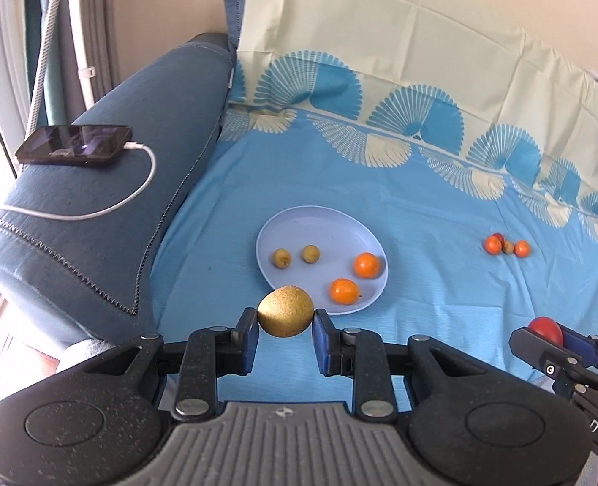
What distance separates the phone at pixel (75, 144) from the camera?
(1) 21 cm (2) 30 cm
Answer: 2
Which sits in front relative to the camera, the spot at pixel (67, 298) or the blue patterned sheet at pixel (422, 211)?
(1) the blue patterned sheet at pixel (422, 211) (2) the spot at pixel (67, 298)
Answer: 2
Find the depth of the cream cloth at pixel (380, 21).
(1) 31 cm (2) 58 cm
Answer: 2
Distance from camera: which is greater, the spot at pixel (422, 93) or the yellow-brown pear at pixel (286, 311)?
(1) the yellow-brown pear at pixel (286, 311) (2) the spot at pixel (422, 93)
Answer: 2
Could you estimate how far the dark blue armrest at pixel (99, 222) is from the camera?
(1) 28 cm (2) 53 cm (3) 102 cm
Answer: 1
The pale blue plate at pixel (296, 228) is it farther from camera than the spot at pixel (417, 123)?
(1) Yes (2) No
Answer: 2
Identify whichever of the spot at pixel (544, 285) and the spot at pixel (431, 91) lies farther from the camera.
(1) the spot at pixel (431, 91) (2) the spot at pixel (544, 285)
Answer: 1
